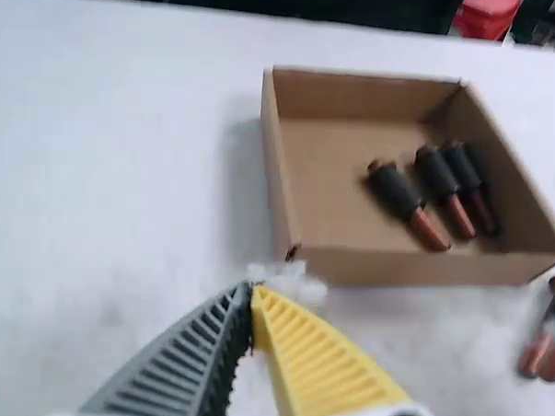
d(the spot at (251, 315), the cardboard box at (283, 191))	12.0 cm
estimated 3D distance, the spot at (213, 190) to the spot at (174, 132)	6.6 cm
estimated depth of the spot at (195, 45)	39.3 cm
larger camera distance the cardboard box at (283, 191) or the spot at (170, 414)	the cardboard box at (283, 191)
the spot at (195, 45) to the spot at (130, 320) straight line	27.6 cm
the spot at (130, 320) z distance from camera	21.8 cm
